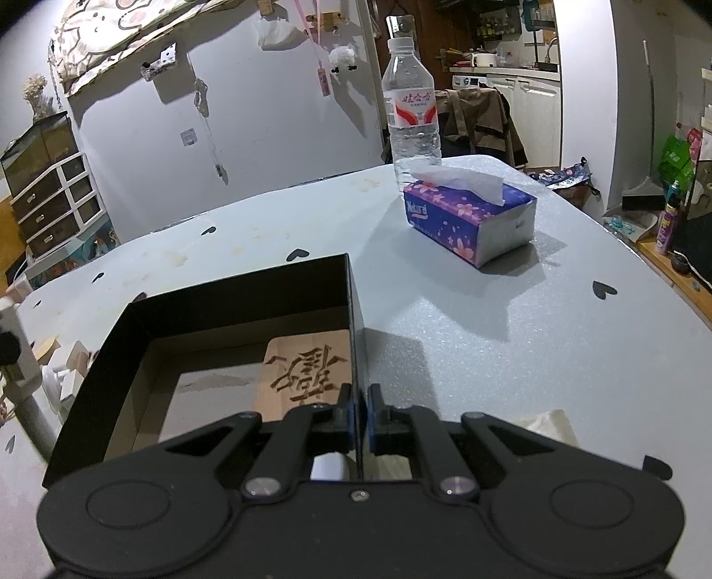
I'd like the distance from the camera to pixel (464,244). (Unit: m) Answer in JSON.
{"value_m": 0.291}

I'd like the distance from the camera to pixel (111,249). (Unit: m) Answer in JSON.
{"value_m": 1.039}

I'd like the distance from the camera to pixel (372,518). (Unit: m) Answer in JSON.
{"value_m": 0.047}

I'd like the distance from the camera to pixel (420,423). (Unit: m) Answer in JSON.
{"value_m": 0.083}

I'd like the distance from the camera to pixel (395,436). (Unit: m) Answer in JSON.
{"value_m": 0.088}

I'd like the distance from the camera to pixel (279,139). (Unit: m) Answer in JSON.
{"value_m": 0.998}

